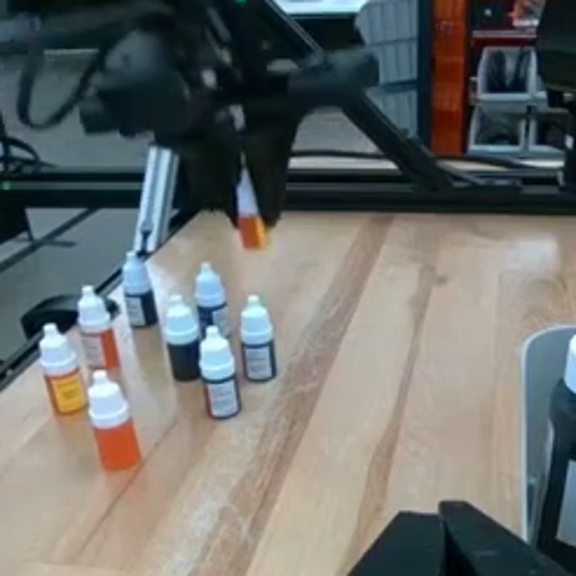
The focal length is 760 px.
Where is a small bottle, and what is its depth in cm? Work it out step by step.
Location: (118, 446)
Edge pixels: (98, 371), (123, 468)
Apparent size = √((123 − 98)² + (468 − 371)²) = 100 px
Physical size ≈ 4.8 cm
Depth = focal length × physical size ÷ apparent size = 760 × 4.8 ÷ 100 = 36.5 cm
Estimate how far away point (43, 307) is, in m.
0.52
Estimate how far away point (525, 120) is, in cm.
219.5
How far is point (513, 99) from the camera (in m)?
2.17
